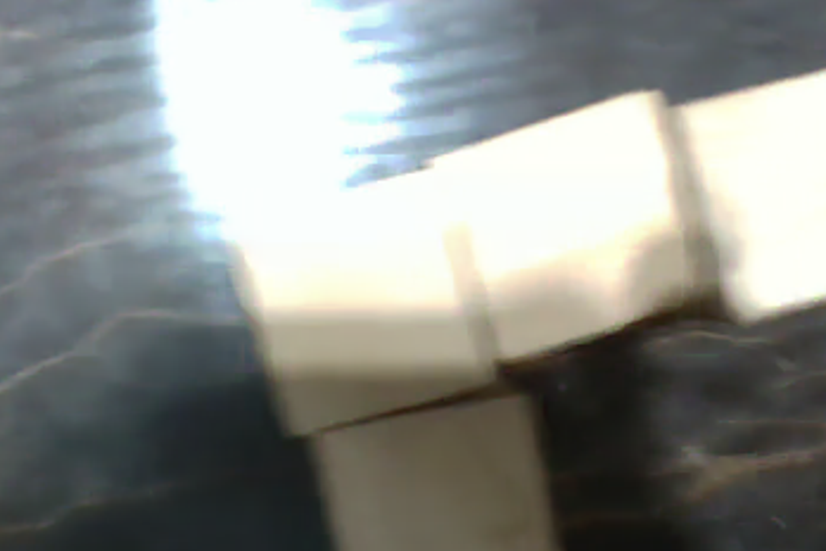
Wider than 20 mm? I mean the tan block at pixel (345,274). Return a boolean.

true

